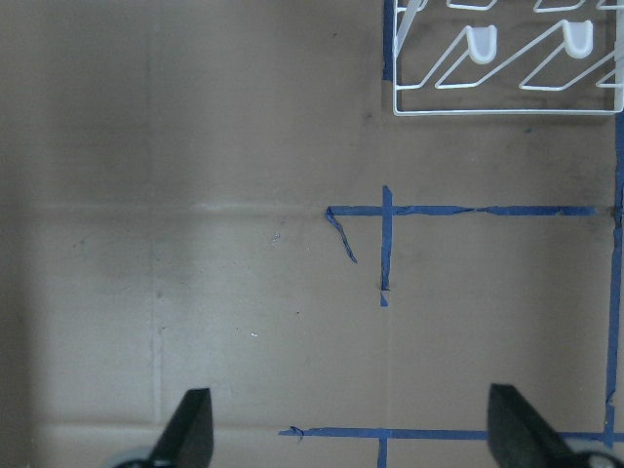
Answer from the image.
Prompt: Determine the distance from the spot at column 454, row 210 to the spot at column 506, row 320. (Unit: inches) A rough figure will do. Reply in plain English.
Response: My estimate is 5 inches.

Prompt: Determine the distance from the spot at column 115, row 332 to the spot at column 182, row 416. (Unit: inches) A rough figure will do. Reply in plain English.
Response: My estimate is 16 inches.

Prompt: Determine the distance from the spot at column 8, row 392 to the spot at column 143, row 18. (Unit: inches) A rough figure will do. Reply in plain English.
Response: My estimate is 17 inches.

Prompt: What depth would a depth sensor at the camera report for the spot at column 115, row 332? (Unit: inches) A rough figure will do. Reply in plain English.
Response: Roughly 20 inches.

